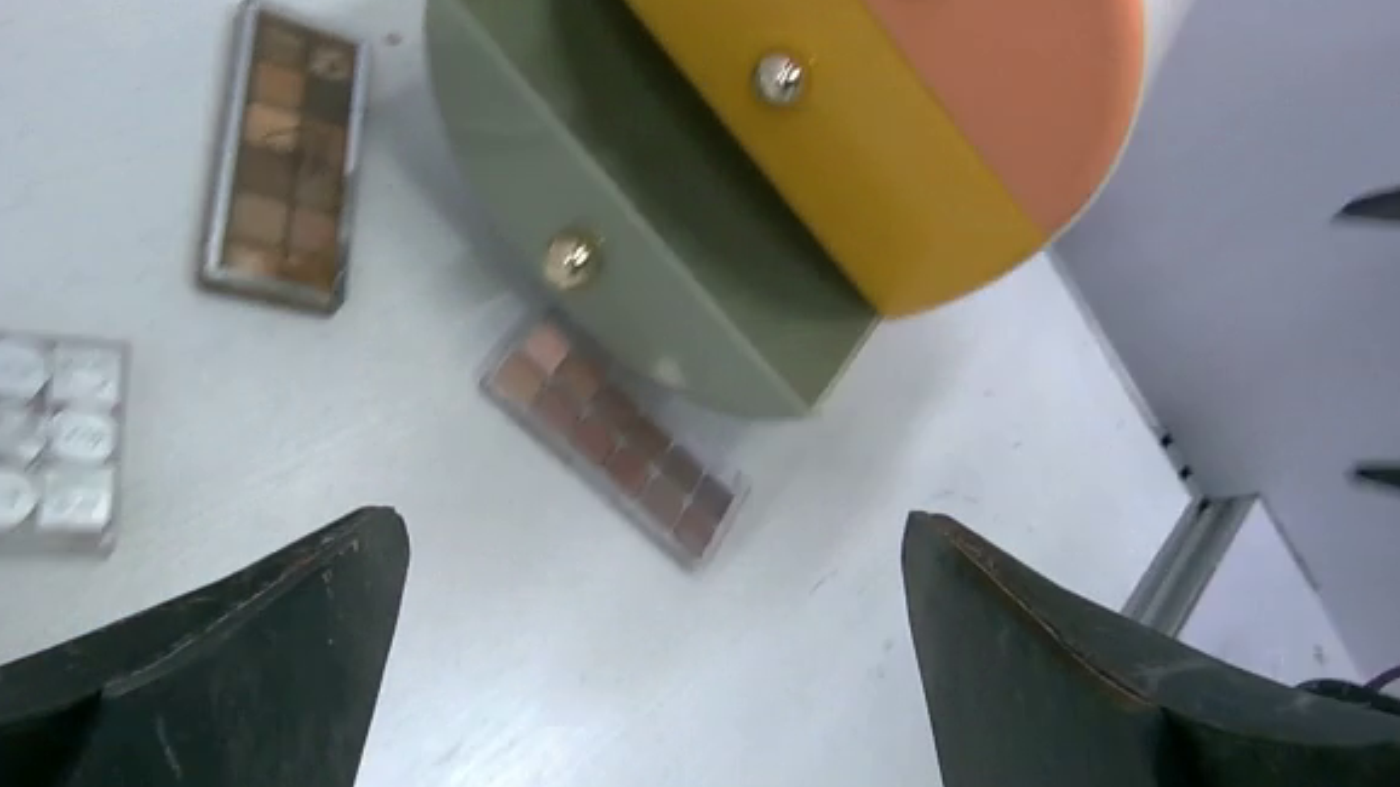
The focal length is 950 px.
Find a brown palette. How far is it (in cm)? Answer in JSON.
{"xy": [284, 151], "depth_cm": 37.8}
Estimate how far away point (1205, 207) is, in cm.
66.9
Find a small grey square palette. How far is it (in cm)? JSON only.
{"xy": [13, 437], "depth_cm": 29.7}
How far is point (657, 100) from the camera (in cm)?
37.8
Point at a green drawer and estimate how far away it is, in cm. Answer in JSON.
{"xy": [655, 199], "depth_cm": 36.7}
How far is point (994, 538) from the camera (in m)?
0.560
